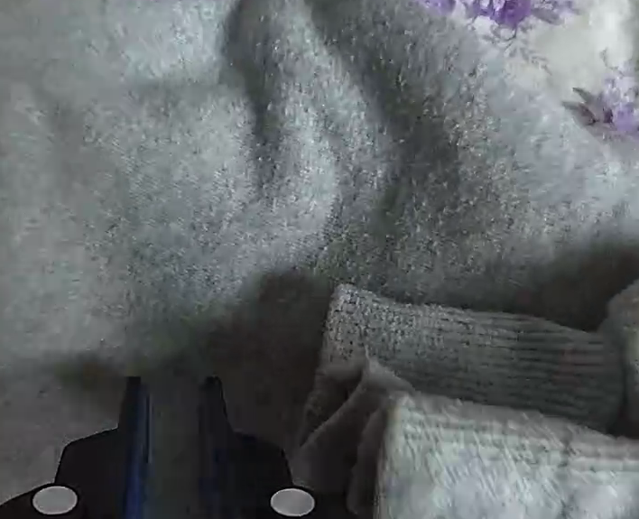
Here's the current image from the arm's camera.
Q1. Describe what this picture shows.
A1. A gripper's two dark jaws point at a soft grey knitted garment with ribbed edges, lying on a pale fabric with a floral print.

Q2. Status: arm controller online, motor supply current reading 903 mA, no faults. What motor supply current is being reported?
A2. 903 mA

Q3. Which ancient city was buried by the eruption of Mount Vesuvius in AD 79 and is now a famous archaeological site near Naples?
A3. Pompeii

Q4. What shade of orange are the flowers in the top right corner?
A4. They're purple, not orange.

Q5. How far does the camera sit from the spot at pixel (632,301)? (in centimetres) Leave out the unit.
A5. 9.8

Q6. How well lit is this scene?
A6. It is rather dim, with dark shadows in the folds of the fabric.

